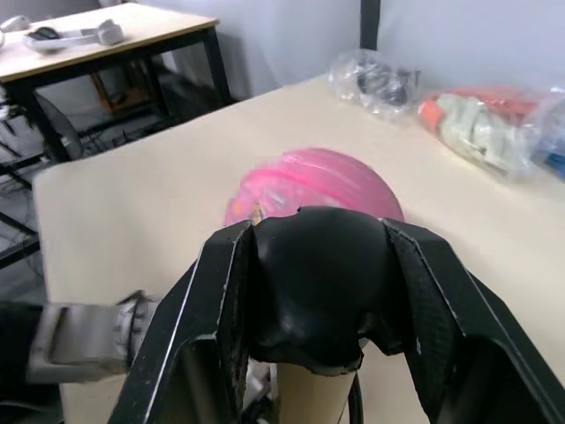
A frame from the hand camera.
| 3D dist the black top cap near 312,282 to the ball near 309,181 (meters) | 0.208 |
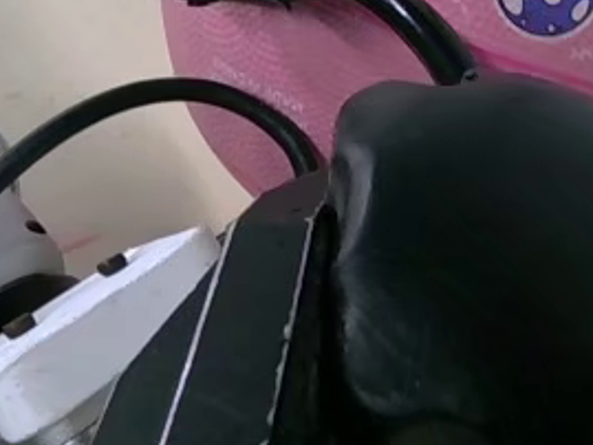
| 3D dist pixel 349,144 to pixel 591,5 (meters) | 0.138 |
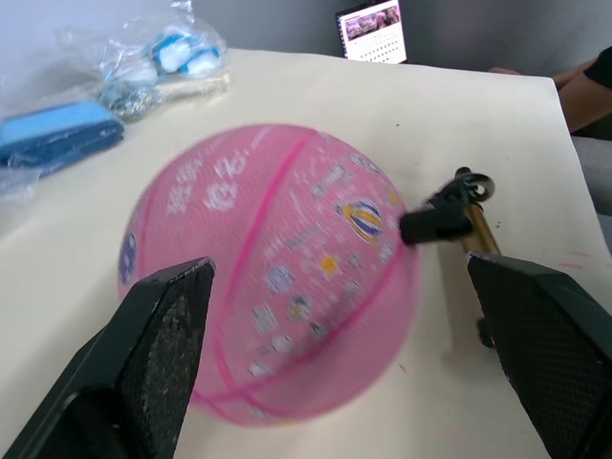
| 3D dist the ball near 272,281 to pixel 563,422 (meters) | 0.110 |
